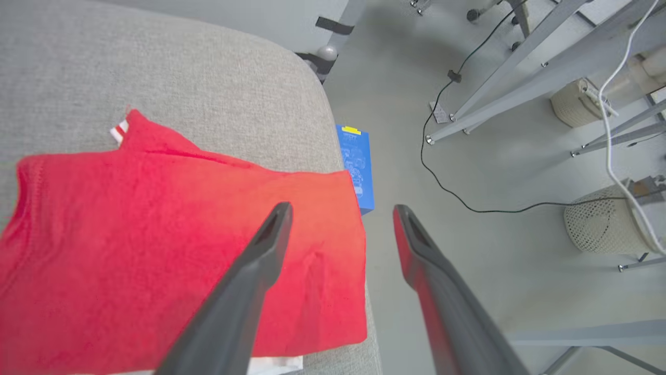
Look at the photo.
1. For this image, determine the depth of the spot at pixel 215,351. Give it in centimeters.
I'd estimate 5.3 centimeters.
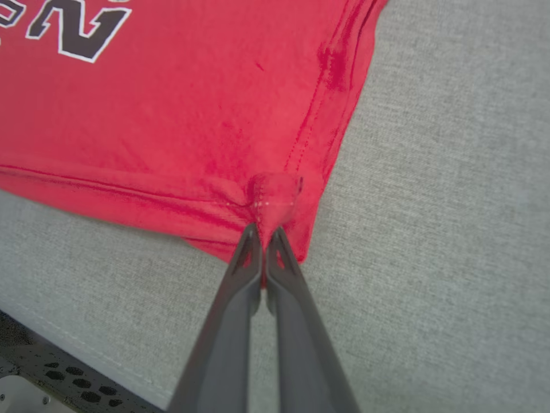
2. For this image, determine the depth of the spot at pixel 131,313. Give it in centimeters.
I'd estimate 13.4 centimeters.
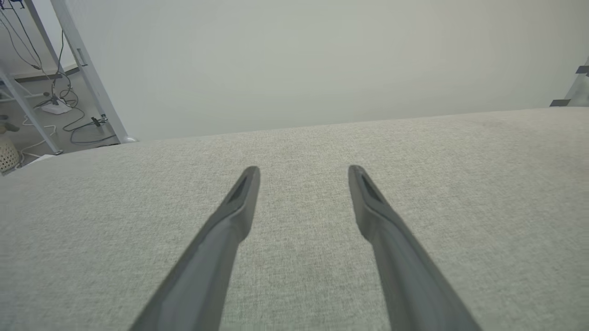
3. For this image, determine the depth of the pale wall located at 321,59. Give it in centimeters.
I'd estimate 47.3 centimeters.
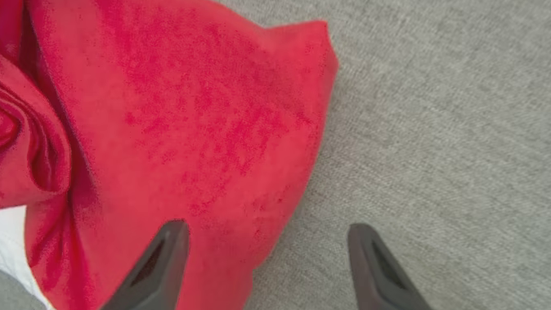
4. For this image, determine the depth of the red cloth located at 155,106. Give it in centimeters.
I'd estimate 14.4 centimeters.
